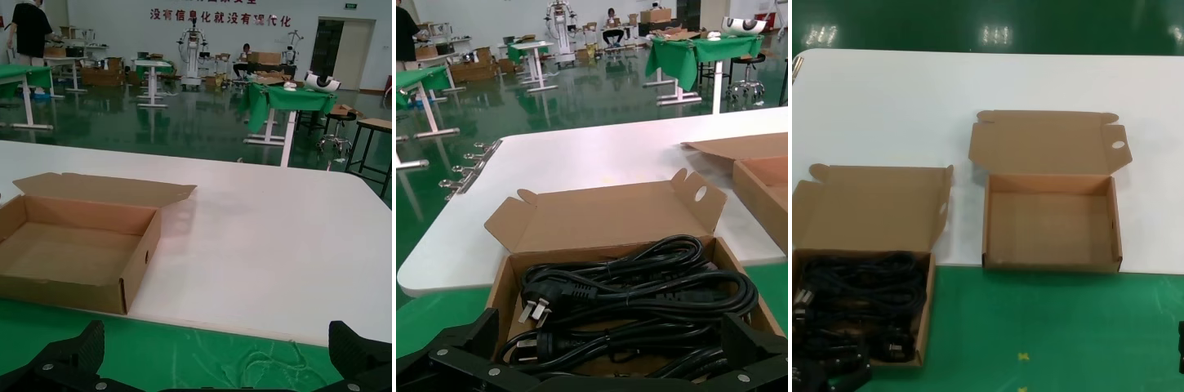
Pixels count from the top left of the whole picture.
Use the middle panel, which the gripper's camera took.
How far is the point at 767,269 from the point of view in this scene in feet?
1.164

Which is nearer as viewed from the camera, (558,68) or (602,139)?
(602,139)

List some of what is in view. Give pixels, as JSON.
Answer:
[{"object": "cords", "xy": [646, 281]}]

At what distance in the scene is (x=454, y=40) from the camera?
584.0 cm

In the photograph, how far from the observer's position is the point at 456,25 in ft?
19.344

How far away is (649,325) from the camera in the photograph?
277 millimetres

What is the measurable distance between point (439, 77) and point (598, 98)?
6.011 ft

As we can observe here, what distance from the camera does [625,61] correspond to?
19.771 feet

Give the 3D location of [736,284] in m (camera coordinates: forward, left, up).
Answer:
(0.294, -0.133, -0.082)

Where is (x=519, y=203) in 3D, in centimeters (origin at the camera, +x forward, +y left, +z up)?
(47.8, 10.7, -1.2)

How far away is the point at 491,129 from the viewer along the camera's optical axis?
3.498 metres

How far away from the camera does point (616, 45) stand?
581.8 centimetres

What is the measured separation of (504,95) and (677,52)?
309.3cm

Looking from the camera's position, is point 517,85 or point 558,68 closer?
point 517,85

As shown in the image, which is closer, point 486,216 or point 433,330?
point 433,330

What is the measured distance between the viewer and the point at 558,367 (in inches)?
10.26

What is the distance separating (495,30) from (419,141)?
3.526 meters

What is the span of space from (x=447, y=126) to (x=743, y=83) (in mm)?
3371
